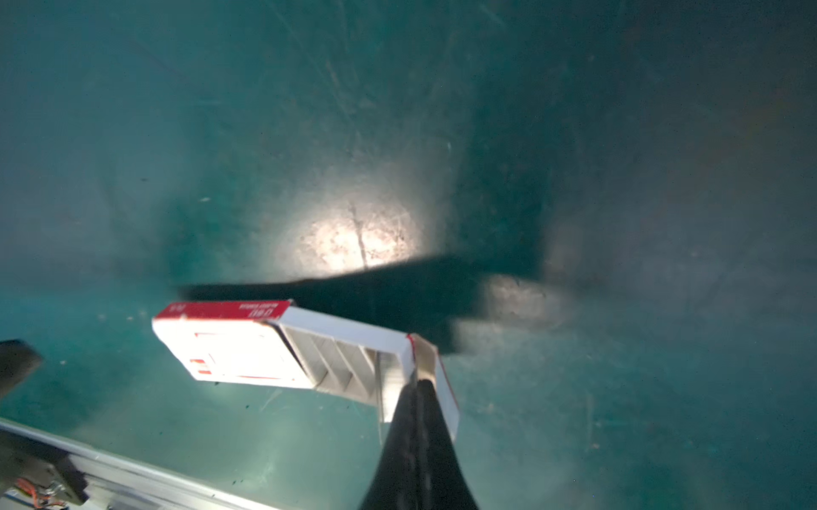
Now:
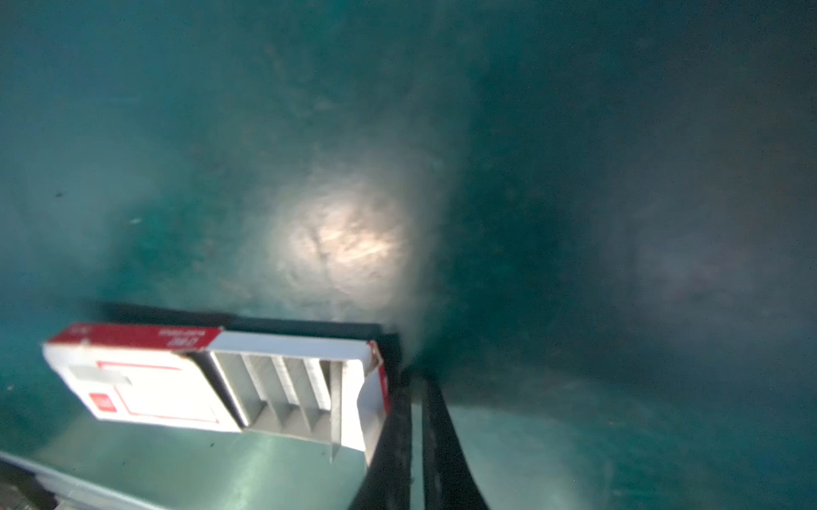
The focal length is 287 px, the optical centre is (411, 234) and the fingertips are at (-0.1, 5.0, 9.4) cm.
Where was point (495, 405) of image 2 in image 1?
[496, 349]
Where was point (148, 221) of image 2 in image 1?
[216, 199]
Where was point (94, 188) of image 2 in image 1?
[176, 173]
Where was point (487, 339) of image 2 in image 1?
[487, 289]
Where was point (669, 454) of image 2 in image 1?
[637, 383]
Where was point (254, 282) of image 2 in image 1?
[300, 248]
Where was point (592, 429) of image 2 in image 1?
[575, 365]
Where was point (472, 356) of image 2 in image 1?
[476, 304]
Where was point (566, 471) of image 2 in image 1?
[555, 406]
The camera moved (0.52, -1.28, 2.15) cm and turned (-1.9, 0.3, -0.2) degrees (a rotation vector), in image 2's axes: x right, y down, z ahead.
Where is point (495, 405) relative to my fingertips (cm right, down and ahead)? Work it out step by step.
In image 1: (496, 349)
Lens distortion: small
Without the rotation = (496, 349) rotated by (1.9, -0.3, 0.2) degrees = (493, 338)
Parallax in y = 338 - 405 = -67 px
Pixels from centre = 338 - 234 = 104 px
Depth = (focal length * move down - pixels from centre * move ahead) / parallax = (287 * (-1.28) - 104 * 2.15) / (-67) = (-367.36 - 223.6) / (-67) = -590.96 / (-67) = 8.8 cm
Right of the camera ~ 2.6 cm
Down from the camera ~ 4.9 cm
Offset = (right, down, depth) - fingertips = (2.6, 4.9, 8.8) - (-0.1, 5.0, 9.4) = (2.7, -0.1, -0.6) cm
Would closing now pinch that exact spot? maybe
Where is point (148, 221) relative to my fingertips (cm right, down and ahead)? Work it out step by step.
In image 1: (216, 199)
Lens distortion: small
Without the rotation = (216, 199) rotated by (1.9, -0.3, 0.2) degrees = (213, 188)
Parallax in x = 213 - 148 = 65 px
Pixels from centre = 213 - 411 = -198 px
Depth = (focal length * move right - pixels from centre * move ahead) / parallax = (287 * 0.52 - (-198) * 2.15) / 65 = (149.24 - (-425.7)) / 65 = 574.94 / 65 = 8.8 cm
Right of the camera = (x - centre x) * depth / focal length = (148 - 411) * 8.8 / 287 = -8.1 cm
Down from the camera = (y - centre y) * depth / focal length = (221 - 234) * 8.8 / 287 = -0.4 cm
Offset = (right, down, depth) - fingertips = (-8.1, -0.4, 8.8) - (-0.1, 5.0, 9.4) = (-8.0, -5.4, -0.6) cm
Would closing now pinch that exact spot? no
